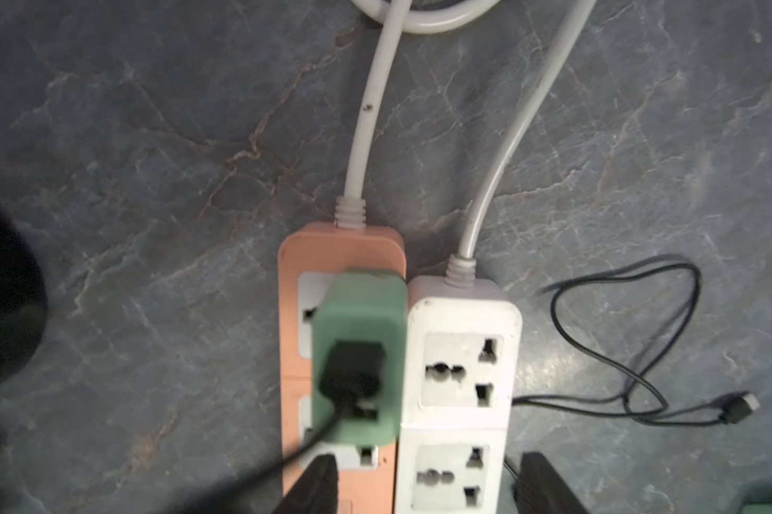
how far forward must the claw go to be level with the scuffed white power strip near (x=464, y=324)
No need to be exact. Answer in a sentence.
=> The gripper's remaining advance to be level with the scuffed white power strip near (x=464, y=324) is 2 in.
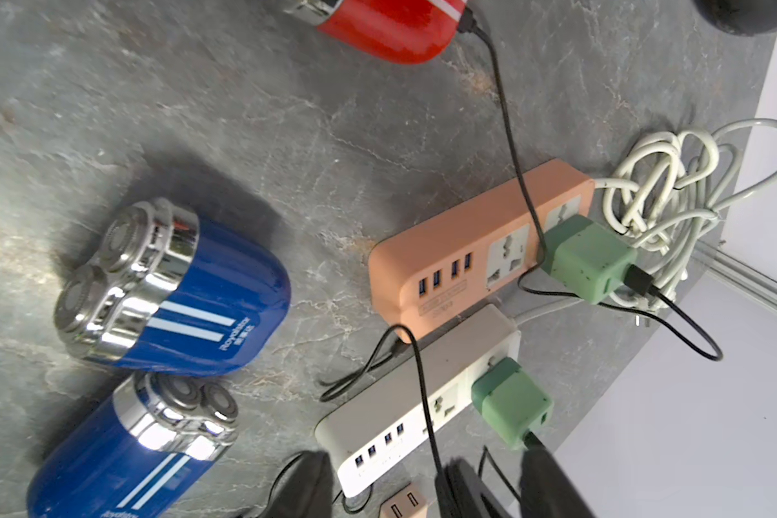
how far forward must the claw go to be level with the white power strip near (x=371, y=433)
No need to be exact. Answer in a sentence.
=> The gripper's remaining advance to be level with the white power strip near (x=371, y=433) is 5 in.
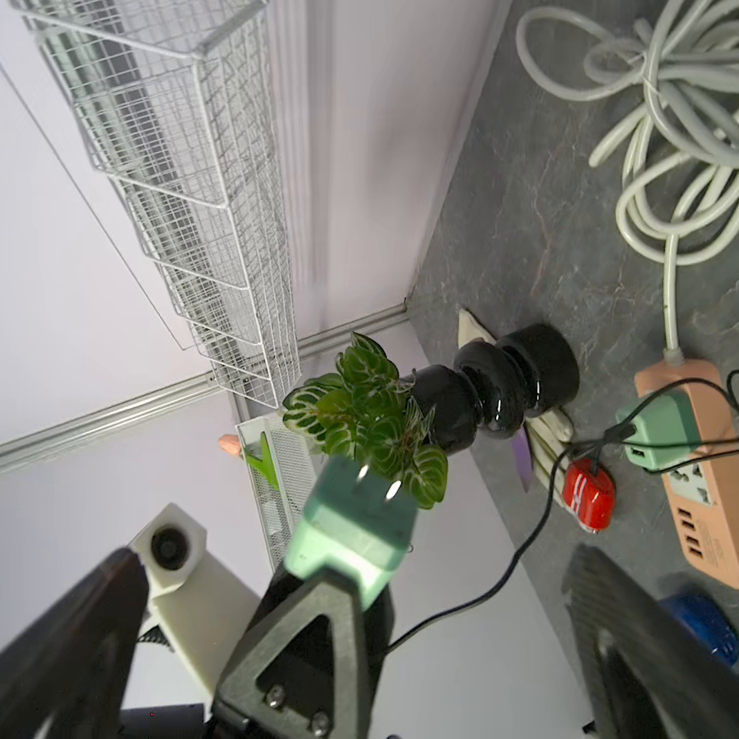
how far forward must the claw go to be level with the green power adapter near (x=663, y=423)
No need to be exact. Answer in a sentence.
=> The gripper's remaining advance to be level with the green power adapter near (x=663, y=423) is 8 in.
